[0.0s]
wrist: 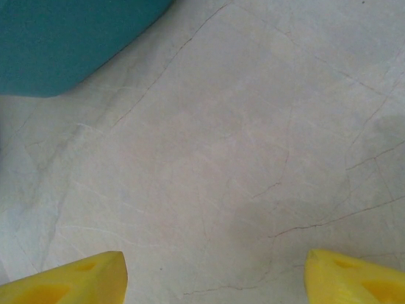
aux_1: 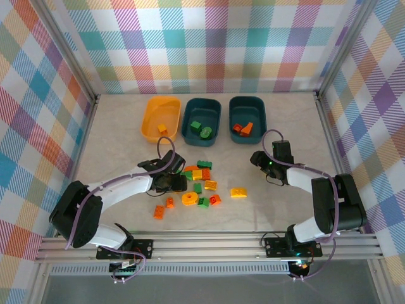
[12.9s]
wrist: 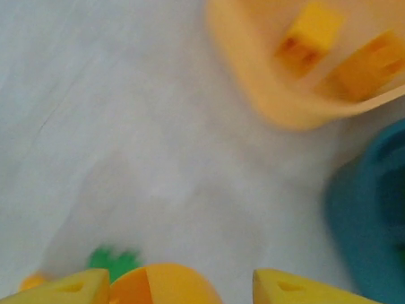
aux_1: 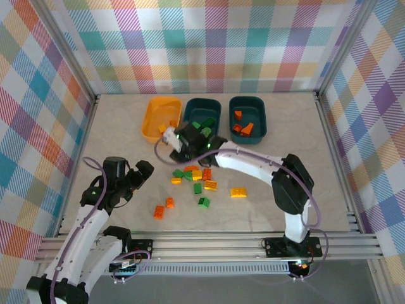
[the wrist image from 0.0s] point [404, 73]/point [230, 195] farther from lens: Point [230, 195].
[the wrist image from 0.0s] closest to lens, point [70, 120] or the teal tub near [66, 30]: The teal tub near [66, 30].
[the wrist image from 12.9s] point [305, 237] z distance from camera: 255 mm.
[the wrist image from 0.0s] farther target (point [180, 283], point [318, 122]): Point [180, 283].
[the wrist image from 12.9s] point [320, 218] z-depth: 262 mm.
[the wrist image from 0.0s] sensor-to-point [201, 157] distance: 121 mm.
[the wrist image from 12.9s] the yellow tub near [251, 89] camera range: 257 mm.
